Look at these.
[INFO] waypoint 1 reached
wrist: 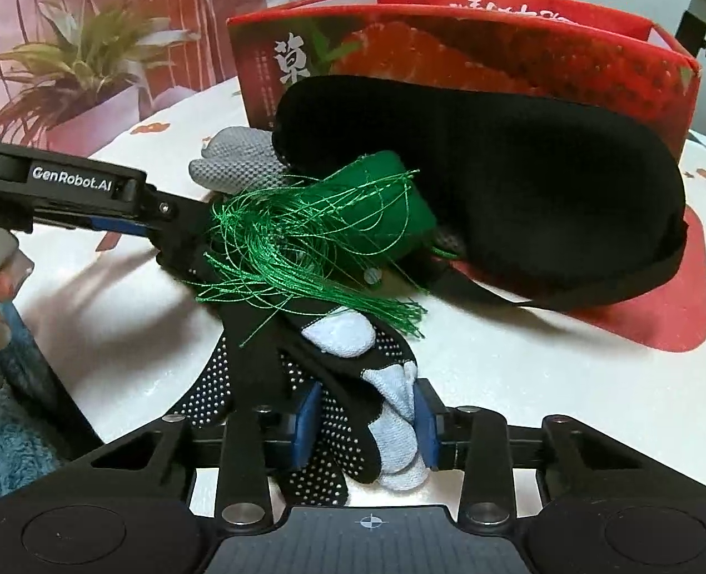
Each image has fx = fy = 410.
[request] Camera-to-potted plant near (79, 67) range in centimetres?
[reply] Looks like 37.6 cm.
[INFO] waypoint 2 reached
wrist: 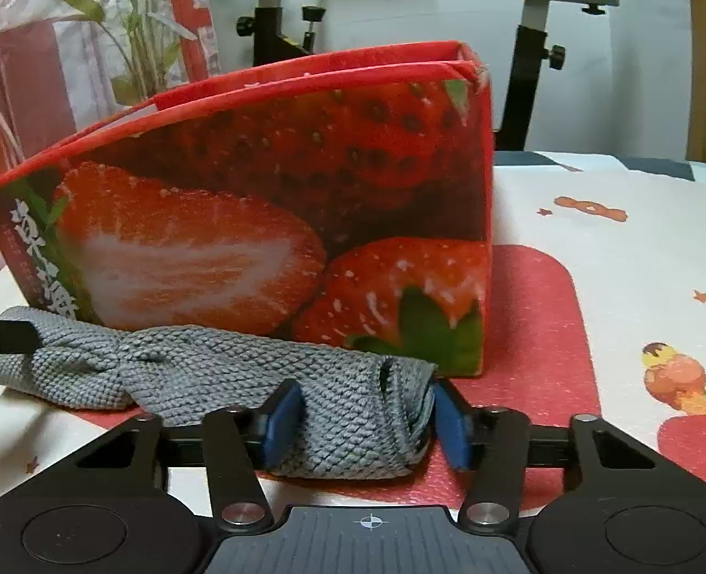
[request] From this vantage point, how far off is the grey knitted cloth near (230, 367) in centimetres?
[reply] Estimated at 16.6 cm.
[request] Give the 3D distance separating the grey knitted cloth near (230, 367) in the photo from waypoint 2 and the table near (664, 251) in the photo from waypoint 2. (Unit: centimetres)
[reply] Looks like 27.4 cm.
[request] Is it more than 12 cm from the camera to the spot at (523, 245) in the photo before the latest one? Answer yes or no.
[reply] Yes.
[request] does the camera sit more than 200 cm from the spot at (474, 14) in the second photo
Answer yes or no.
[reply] No.
